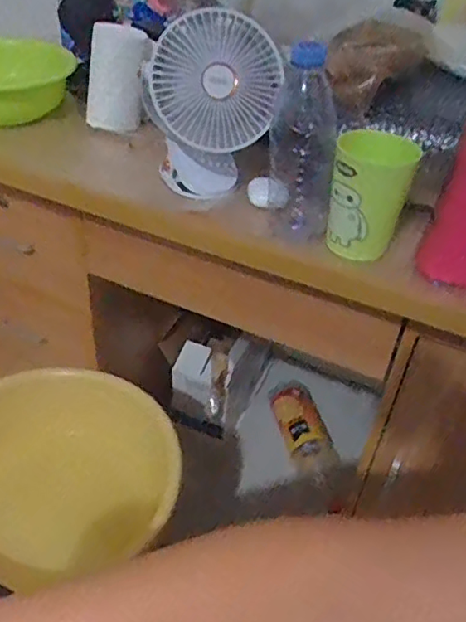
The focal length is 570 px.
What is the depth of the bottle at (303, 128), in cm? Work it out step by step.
Opposite edges: (302, 41), (302, 240)
True span ≈ 21.1 cm
Span in the image = 240 - 41 = 199 px
Distance from the camera = focal length · true span / span in the image = 570 · 21.1 / 199 = 60.4 cm
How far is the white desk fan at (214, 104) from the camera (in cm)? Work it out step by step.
Opposite edges: (214, 7), (214, 199)
True span ≈ 21.9 cm
Span in the image = 199 - 7 = 192 px
Distance from the camera = focal length · true span / span in the image = 570 · 21.9 / 192 = 65.0 cm
